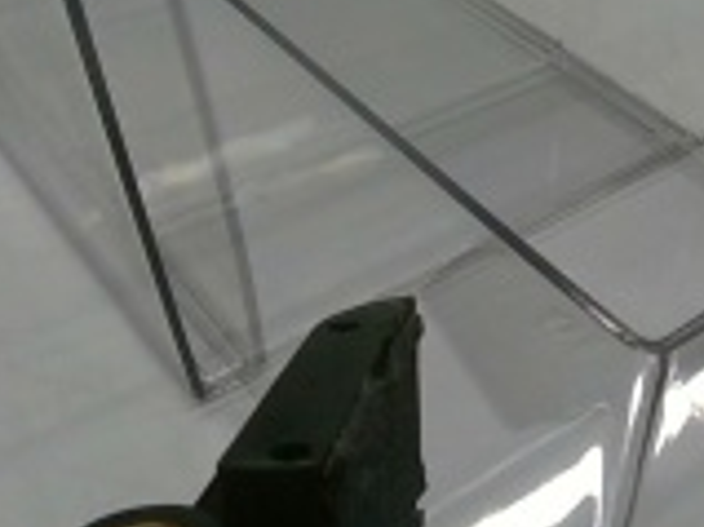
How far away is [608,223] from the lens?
23.9 centimetres

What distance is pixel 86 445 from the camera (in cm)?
20.1

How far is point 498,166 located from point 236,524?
19.1 cm

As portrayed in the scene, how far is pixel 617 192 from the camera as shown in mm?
247

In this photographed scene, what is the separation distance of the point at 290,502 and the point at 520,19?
23.5cm

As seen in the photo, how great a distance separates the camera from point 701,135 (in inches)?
10.14

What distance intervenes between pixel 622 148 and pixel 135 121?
144 millimetres

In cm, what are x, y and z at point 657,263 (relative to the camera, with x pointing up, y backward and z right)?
(0.0, -22.8, 7.5)

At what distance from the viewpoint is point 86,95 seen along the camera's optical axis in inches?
6.35

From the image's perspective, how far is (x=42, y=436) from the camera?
20.4 centimetres

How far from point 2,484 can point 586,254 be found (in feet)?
0.44

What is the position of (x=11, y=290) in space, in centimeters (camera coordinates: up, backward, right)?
(-0.7, -23.7, -7.5)

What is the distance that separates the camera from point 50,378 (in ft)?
0.71

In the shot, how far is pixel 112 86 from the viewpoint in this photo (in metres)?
0.15

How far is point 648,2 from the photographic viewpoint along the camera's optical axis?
0.828 ft

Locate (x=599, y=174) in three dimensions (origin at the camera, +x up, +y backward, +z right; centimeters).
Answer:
(2.4, -25.0, 6.6)
